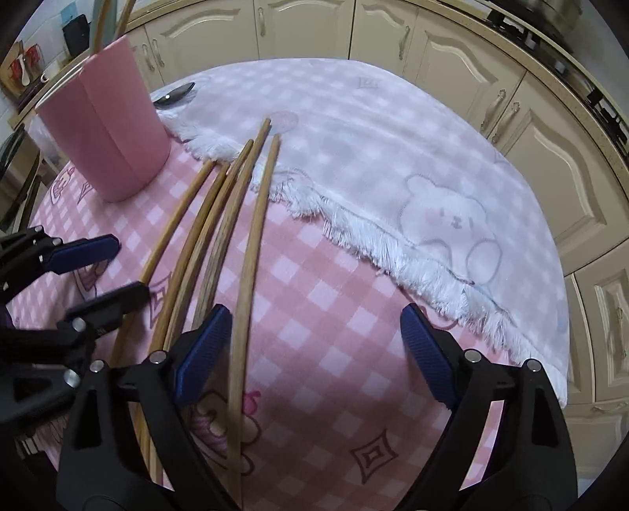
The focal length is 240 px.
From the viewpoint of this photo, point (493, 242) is 13 centimeters away.
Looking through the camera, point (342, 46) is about 86 centimeters away.
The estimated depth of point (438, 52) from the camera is 48 centimeters.
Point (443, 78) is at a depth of 52 centimeters.
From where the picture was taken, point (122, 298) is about 9 centimeters away.
